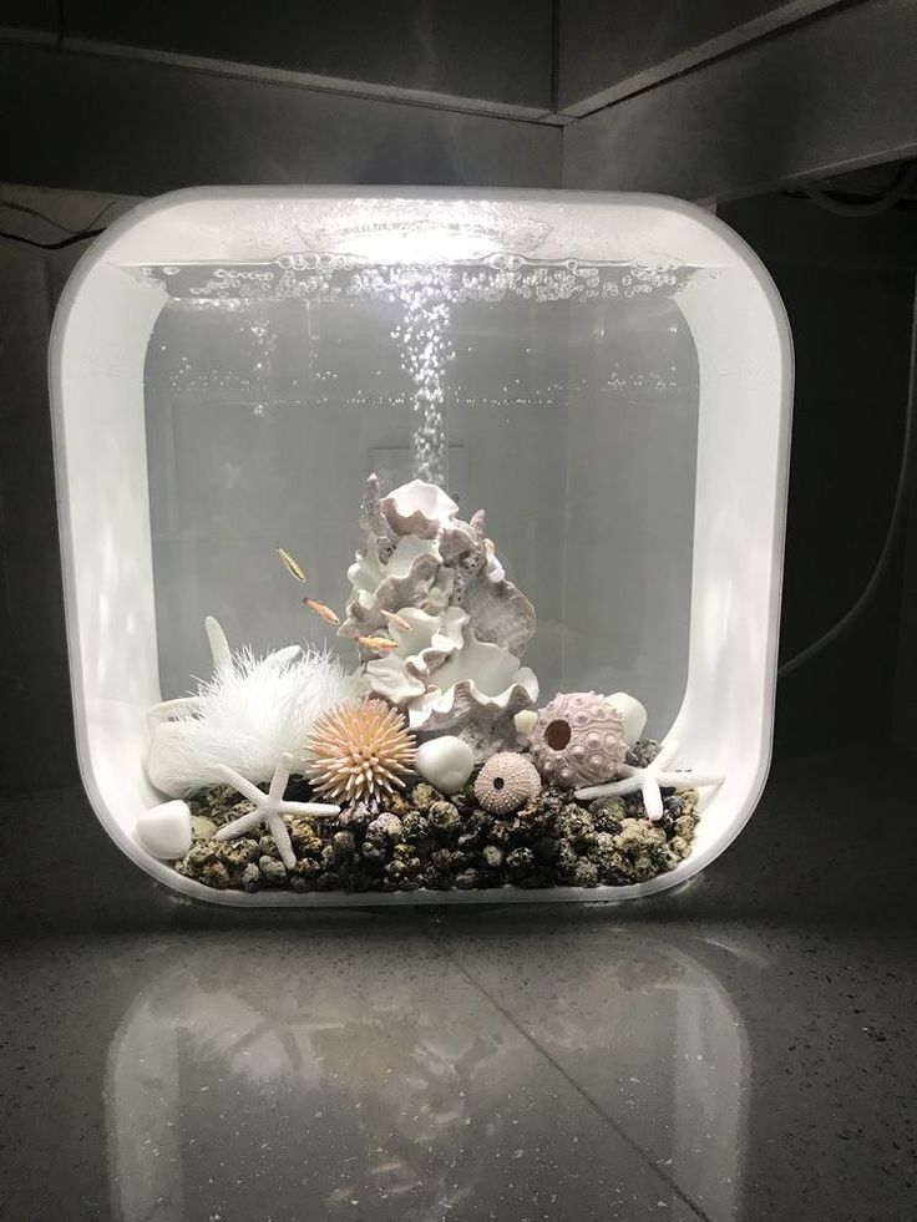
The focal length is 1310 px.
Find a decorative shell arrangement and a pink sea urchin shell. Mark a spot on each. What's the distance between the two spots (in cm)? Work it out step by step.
Decorative shell arrangement: at (440, 618), depth ≈ 61.3 cm
Pink sea urchin shell: at (578, 740), depth ≈ 59.3 cm
Difference in the image plane ≈ 8.4 cm
Depth difference = 61.3 − 59.3 = 2.0 cm
Straight-line distance = √(difference in the image plane² + depth difference²) = √(8.4² + 2.0²) = 8.6 cm
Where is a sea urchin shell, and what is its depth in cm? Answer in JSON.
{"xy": [359, 751], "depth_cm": 57.5}
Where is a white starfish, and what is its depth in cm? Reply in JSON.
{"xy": [652, 781], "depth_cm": 59.8}
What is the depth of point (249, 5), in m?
0.641
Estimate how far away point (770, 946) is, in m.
0.562
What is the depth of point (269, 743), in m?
0.600
